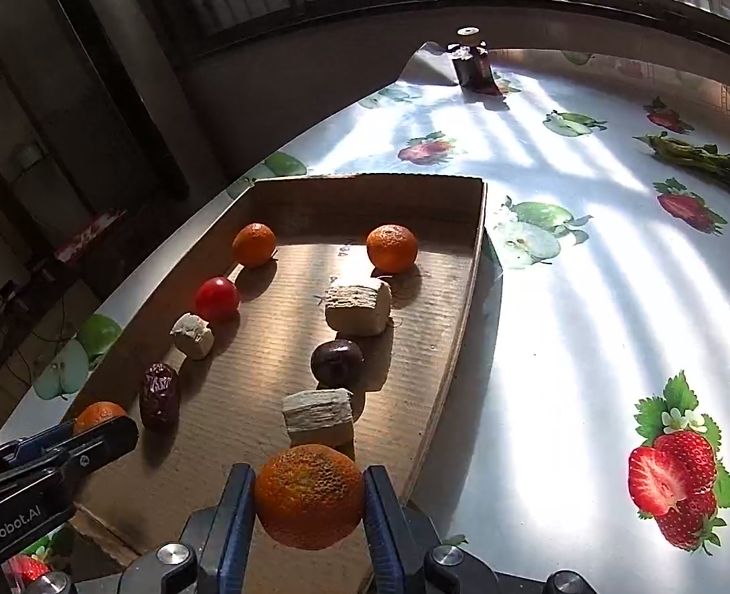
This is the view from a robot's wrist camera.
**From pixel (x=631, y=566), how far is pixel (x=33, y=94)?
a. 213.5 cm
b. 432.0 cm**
a. 213.5 cm

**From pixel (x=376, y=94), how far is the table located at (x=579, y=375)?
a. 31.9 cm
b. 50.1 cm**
b. 50.1 cm

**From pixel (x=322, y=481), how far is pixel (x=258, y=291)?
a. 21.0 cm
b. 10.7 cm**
a. 21.0 cm

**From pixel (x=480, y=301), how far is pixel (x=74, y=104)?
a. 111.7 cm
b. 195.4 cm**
b. 195.4 cm

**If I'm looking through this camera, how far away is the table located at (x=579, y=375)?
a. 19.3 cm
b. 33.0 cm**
a. 19.3 cm

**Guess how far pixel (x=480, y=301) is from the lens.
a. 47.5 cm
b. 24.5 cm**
b. 24.5 cm

